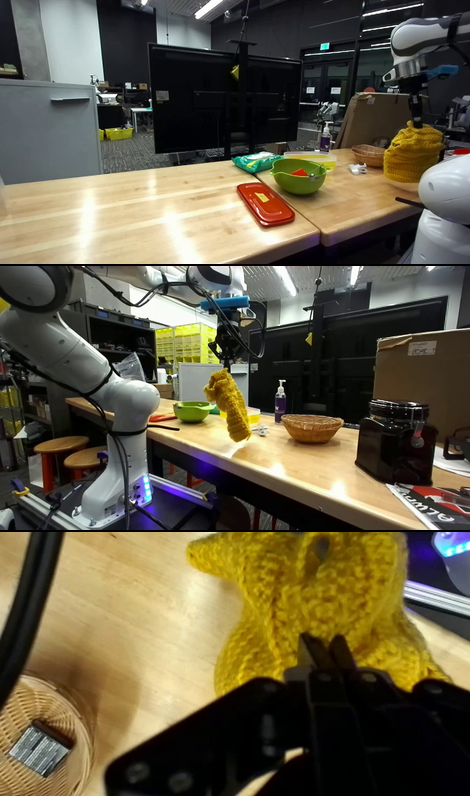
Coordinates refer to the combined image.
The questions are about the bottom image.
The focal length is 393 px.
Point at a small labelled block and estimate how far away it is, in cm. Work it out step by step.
Position in the image: (39, 748)
Opposite edges: (21, 736), (62, 762)
Span in pixels = √((62 - 21)² + (762 - 736)²) = 49 px
Real span ≈ 4.6 cm
Depth = focal length · real span / span in pixels = 393 · 4.6 / 49 = 36.9 cm
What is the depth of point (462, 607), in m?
0.563
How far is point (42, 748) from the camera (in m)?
0.383
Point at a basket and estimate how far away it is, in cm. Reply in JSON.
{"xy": [85, 733], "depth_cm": 34.4}
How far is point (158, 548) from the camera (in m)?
0.408
